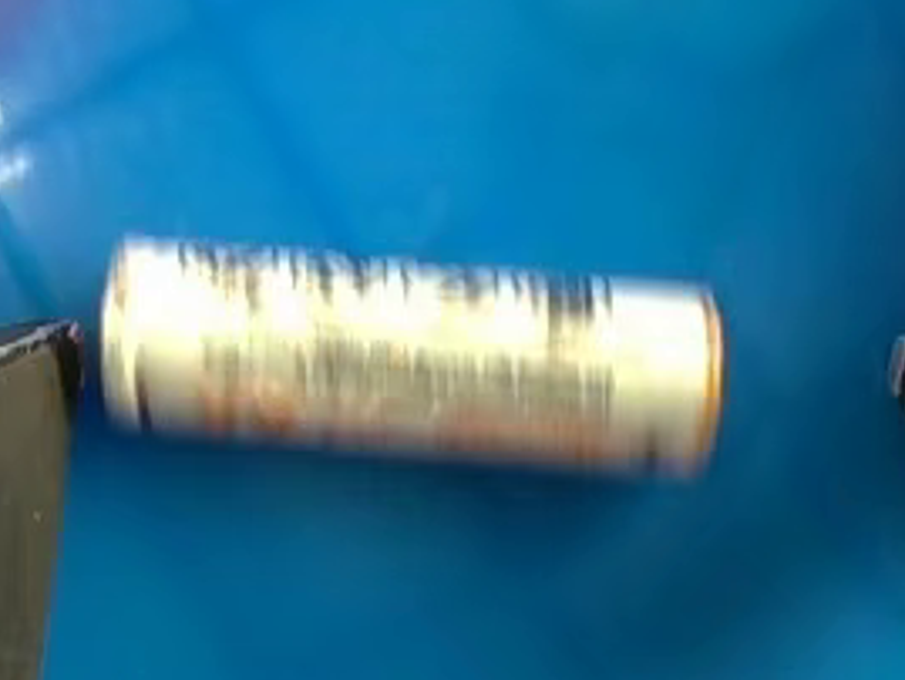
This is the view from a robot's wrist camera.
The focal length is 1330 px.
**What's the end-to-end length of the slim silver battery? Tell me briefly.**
The maximum extent of the slim silver battery is roughly 4.6 cm.

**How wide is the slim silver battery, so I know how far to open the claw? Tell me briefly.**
A gripper closing on the slim silver battery needs an opening of about 1.5 cm.

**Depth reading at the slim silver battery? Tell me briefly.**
Looking through the camera, the slim silver battery is about 9.9 cm away.

